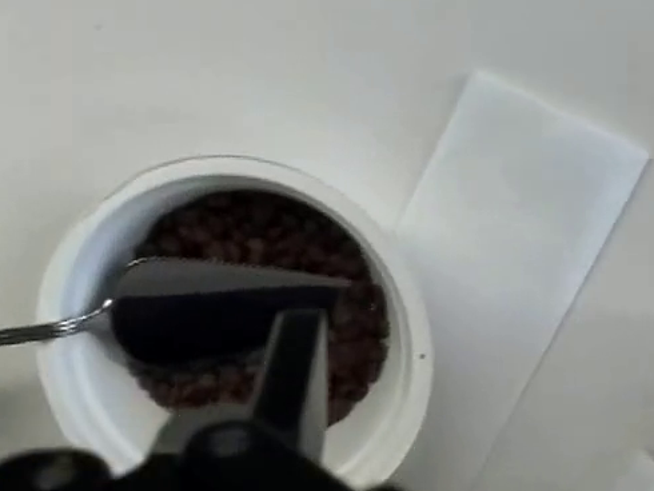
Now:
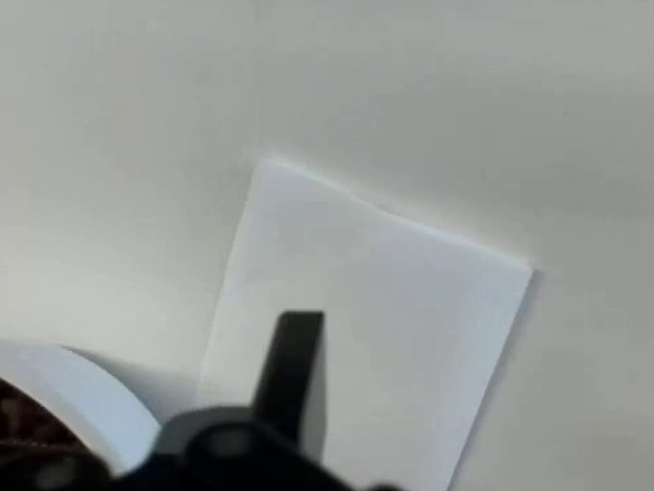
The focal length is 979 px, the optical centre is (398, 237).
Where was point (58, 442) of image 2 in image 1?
[294, 269]
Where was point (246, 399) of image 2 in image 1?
[430, 245]
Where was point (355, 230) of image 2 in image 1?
[533, 124]
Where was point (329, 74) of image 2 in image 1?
[531, 16]
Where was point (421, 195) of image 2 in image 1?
[582, 102]
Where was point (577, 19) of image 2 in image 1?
out of view
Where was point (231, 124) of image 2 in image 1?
[454, 46]
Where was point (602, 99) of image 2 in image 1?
out of view
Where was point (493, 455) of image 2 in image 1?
[605, 284]
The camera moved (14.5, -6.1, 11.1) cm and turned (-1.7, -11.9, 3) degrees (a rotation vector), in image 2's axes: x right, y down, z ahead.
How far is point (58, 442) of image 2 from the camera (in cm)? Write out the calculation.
In image 1: (294, 269)
Lens distortion: small
Without the rotation = (294, 269) rotated by (1.7, 11.9, -3) degrees = (499, 240)
Shift in x = 499 − 58 = 441 px
Pixels from centre = 499 − 398 = 101 px
Depth = (focal length × move right − pixels from centre × move ahead) / shift = (979 × 14.5 − 101 × 11.1) / 441 = (14195.5 − 1121.1) / 441 = 13074.4 / 441 = 29.6 cm
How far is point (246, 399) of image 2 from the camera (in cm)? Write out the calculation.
In image 1: (430, 245)
Lens distortion: small
Without the rotation = (430, 245) rotated by (1.7, 11.9, -3) degrees = (638, 208)
Shift in x = 638 − 246 = 392 px
Pixels from centre = 638 − 398 = 240 px
Depth = (focal length × move right − pixels from centre × move ahead) / shift = (979 × 14.5 − 240 × 11.1) / 392 = (14195.5 − 2664) / 392 = 11531.5 / 392 = 29.4 cm
